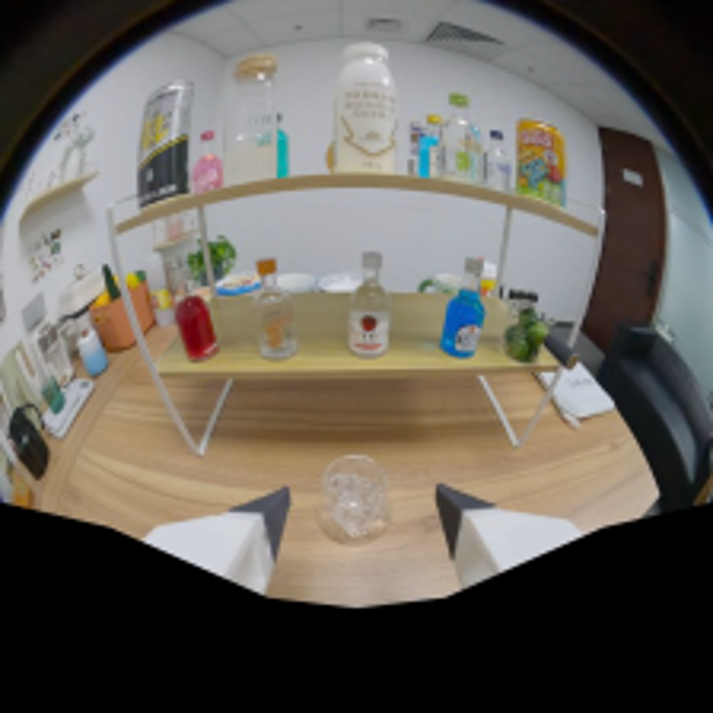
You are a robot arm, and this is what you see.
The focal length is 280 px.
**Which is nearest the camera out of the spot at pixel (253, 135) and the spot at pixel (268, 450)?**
spot at pixel (253, 135)

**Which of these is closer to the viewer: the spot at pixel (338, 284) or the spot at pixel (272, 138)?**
spot at pixel (272, 138)

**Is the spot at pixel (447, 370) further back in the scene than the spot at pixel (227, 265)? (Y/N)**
N.

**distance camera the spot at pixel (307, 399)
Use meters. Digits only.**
0.454

